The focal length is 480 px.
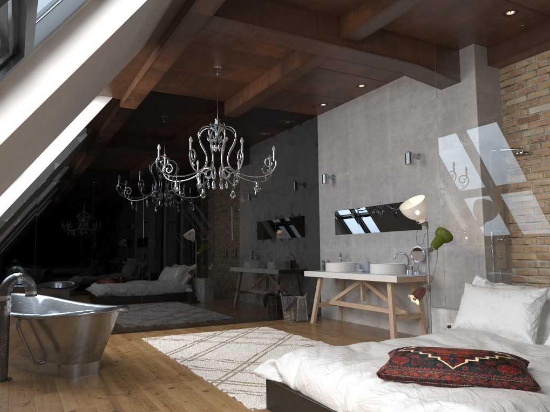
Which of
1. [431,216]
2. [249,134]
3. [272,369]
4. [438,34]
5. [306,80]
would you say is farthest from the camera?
[249,134]

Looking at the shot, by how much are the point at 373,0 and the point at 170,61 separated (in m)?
2.14

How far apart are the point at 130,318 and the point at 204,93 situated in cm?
332

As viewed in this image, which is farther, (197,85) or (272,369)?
(197,85)

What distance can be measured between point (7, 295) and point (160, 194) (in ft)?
9.48

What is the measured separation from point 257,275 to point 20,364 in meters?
3.59

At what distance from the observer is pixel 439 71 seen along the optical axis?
499 cm

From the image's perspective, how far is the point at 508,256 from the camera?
421 centimetres

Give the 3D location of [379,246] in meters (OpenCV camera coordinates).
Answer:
(1.45, 0.57, 6.65)

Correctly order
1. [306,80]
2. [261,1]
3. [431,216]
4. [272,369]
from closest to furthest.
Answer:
[272,369]
[261,1]
[431,216]
[306,80]

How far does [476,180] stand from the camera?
14.8 feet

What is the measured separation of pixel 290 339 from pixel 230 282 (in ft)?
5.55

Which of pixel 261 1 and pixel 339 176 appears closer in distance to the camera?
pixel 261 1

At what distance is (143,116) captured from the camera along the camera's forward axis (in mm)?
6730

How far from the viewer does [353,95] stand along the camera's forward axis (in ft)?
23.3

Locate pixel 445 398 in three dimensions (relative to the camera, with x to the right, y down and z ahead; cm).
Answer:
(75, 85, 211)

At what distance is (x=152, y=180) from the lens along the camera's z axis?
6.71 metres

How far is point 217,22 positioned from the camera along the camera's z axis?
420cm

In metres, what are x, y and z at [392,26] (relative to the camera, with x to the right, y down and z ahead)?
(1.21, -1.86, 4.96)

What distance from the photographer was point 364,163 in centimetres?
700

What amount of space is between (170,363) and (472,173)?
3.41 metres

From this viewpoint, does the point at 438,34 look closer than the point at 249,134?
Yes

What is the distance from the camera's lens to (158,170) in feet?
22.2
